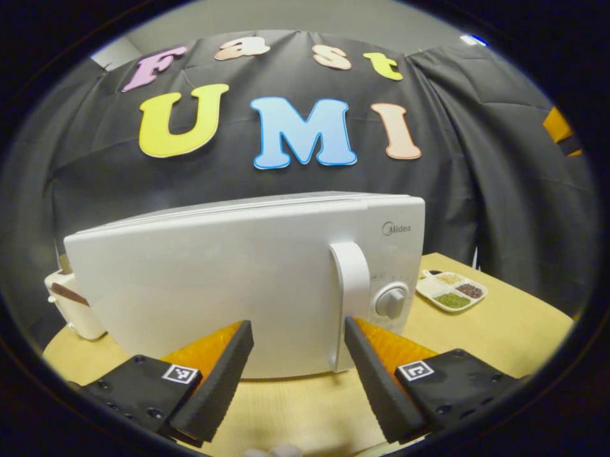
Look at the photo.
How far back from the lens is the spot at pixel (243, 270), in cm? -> about 15.4 centimetres
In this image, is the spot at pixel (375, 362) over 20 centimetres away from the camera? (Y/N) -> N
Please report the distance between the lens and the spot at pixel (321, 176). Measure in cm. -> about 65.5 centimetres
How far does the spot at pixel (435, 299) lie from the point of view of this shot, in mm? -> about 360 millimetres
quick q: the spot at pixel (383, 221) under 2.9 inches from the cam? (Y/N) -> N
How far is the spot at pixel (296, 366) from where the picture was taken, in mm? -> about 188 millimetres
